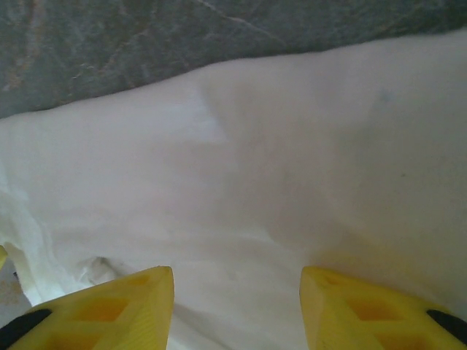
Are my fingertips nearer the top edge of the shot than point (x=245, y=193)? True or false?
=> False.
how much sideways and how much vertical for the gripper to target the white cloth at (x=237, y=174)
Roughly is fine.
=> Before approaching the white cloth, the arm must first move 0 inches left and 1 inch up.
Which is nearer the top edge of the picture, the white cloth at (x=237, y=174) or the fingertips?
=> The white cloth at (x=237, y=174) is nearer the top of the picture than the fingertips.
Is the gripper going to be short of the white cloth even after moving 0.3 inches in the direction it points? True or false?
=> True
